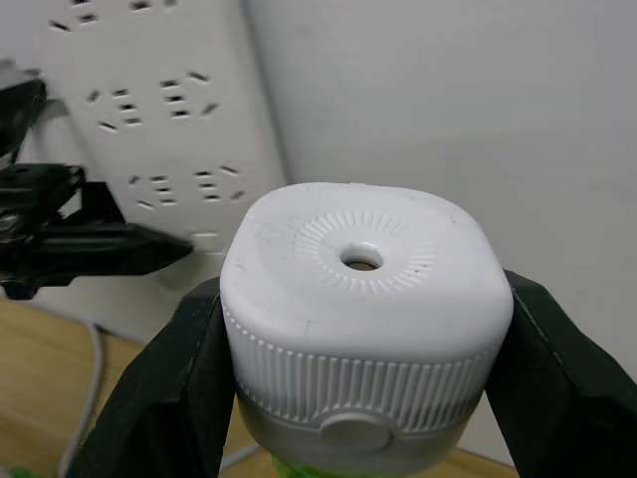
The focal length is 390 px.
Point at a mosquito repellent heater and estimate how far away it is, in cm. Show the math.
Pixel: (363, 280)
Edge pixels: (226, 330), (508, 330)
Apparent size = 508 − 226 = 282 px
Real size ≈ 5.1 cm
Depth = focal length × real size / apparent size = 390 × 5.1 / 282 = 7.1 cm
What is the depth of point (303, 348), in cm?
6.2
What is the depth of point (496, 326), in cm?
6.7
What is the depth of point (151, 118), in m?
0.166
